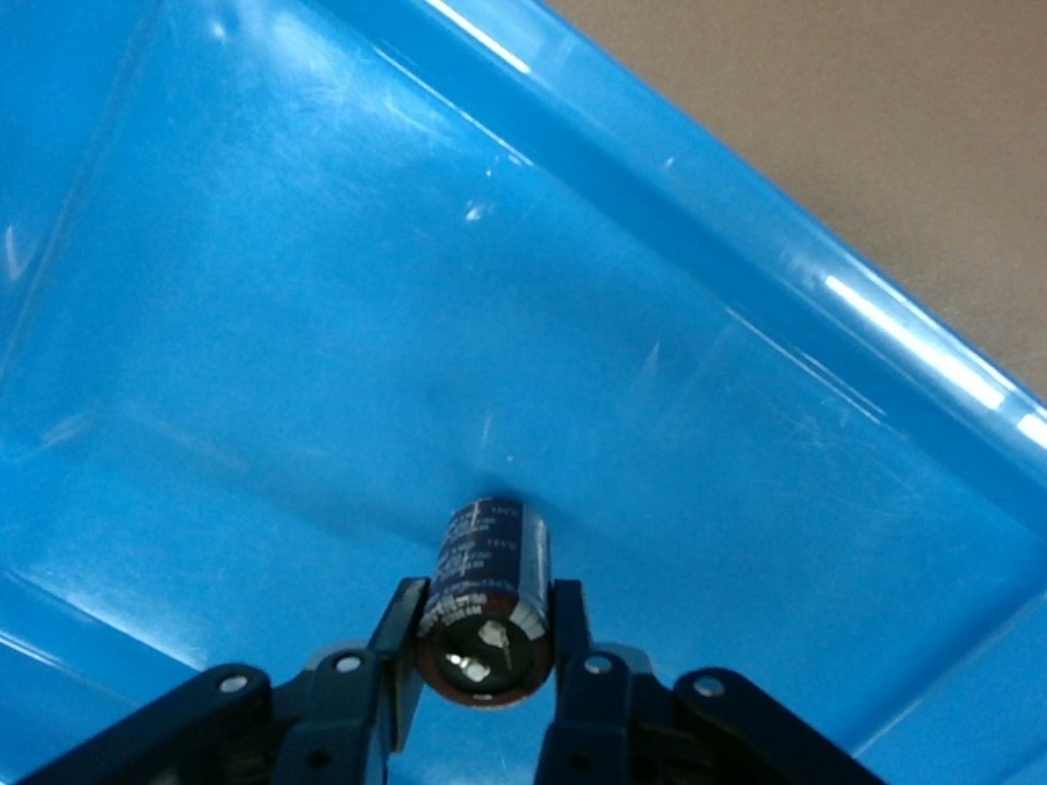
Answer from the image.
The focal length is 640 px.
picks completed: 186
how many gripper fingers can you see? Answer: Two gripper fingers are visible.
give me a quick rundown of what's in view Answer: A black two-finger gripper is holding a dark cylindrical capacitor with its two metal terminals facing the camera. Below it is a shiny blue plastic tray with some scuffs, otherwise empty. A plain brown surface shows in the top right corner.
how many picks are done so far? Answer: 186 picks have been completed.
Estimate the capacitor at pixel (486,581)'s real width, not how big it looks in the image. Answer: 2.7 cm
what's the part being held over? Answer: A blue plastic tray
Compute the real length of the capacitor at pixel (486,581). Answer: 5.3 cm
